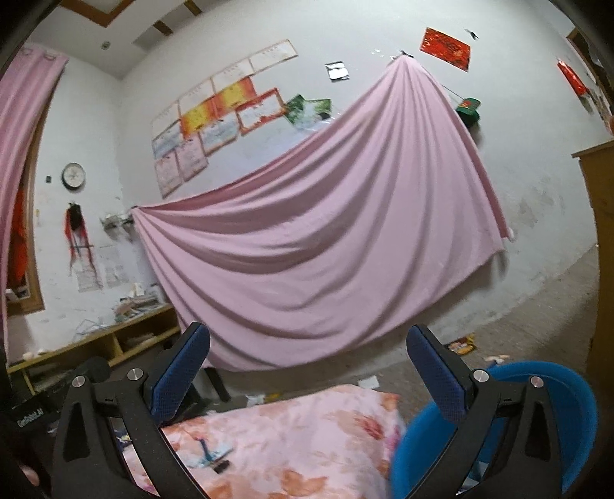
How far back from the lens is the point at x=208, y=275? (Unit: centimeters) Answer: It's about 113.3 cm away.
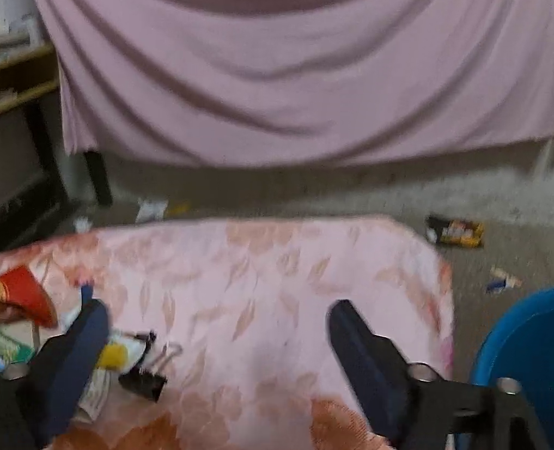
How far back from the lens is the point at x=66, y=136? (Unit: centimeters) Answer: It's about 96.9 cm away.
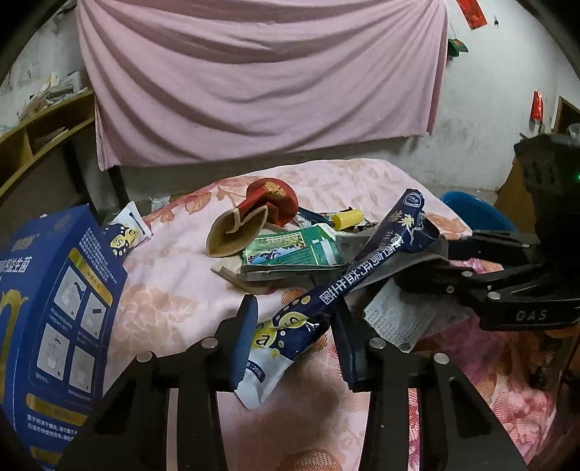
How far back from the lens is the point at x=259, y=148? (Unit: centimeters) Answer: It's about 93.4 cm away.
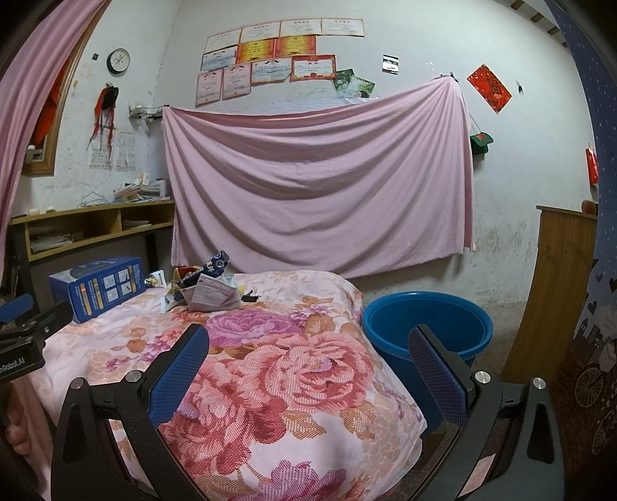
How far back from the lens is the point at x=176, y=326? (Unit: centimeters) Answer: It's about 27.9 cm away.
